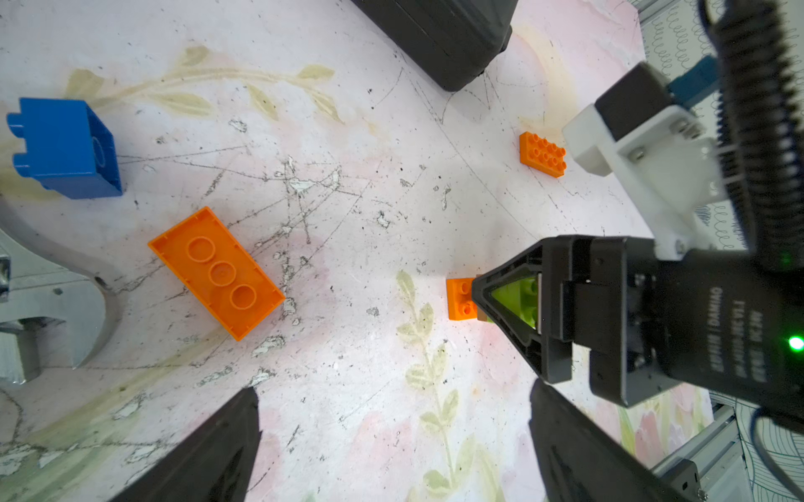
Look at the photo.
Give the horizontal offset in the image from the fingertips to the studded orange brick at x=462, y=309. A rough figure will do. 53 mm to the right.
Suppose you drive the end effector forward by 70 mm. Would you still come up short of the studded orange brick at x=462, y=309? (Y/N) Y.
